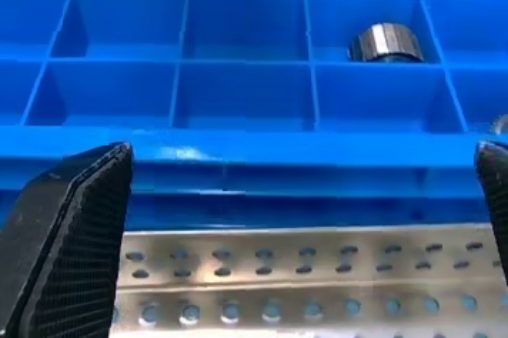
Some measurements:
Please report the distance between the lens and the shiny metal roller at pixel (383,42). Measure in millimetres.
248 mm
